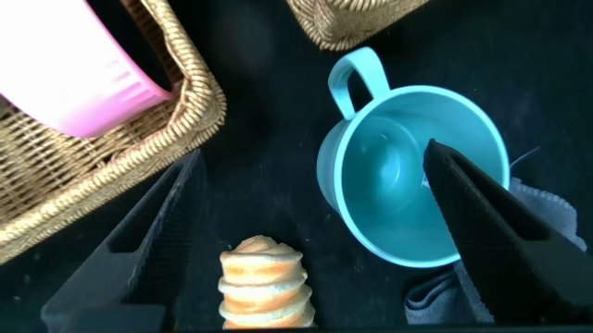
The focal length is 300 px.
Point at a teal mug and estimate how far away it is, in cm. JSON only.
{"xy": [373, 184], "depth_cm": 21.4}
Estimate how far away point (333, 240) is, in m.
0.223
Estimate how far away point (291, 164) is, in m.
0.218
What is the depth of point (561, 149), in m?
0.228
